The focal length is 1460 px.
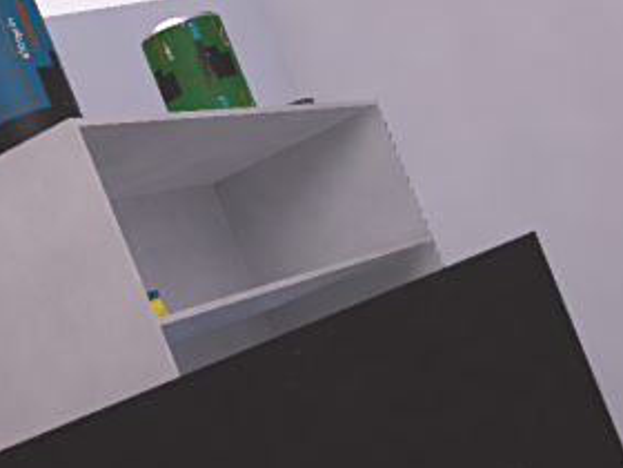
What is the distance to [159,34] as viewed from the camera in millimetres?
1270

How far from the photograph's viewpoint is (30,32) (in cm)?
109.1

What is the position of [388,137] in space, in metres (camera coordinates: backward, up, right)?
(-1.392, 0.092, 0.073)

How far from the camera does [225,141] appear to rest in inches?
49.30

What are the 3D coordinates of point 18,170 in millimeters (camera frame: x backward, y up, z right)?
(-970, 41, -191)

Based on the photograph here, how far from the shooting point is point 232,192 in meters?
1.472

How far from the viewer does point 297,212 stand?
144.3 centimetres

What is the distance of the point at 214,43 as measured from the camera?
127.3 centimetres

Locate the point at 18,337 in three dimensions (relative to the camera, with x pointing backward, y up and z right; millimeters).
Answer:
(-986, -70, -196)

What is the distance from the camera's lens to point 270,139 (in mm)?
1341

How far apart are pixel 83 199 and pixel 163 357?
114 millimetres

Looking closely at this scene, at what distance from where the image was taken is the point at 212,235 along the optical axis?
4.733 ft

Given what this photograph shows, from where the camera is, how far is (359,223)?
55.71 inches
